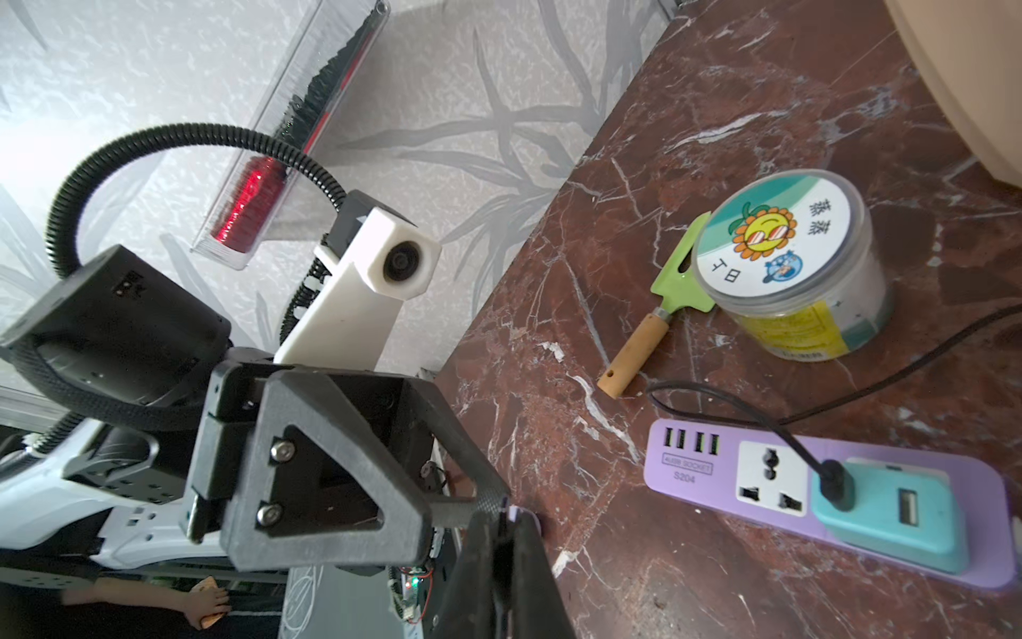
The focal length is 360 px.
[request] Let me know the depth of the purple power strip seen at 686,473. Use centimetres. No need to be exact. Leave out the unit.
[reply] 24
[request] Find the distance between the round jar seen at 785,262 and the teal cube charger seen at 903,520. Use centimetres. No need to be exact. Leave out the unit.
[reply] 12
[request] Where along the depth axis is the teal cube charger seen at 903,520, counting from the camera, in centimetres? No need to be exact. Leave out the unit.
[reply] 14
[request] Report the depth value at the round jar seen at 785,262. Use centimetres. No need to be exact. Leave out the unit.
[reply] 20
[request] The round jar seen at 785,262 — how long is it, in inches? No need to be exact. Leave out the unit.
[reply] 4
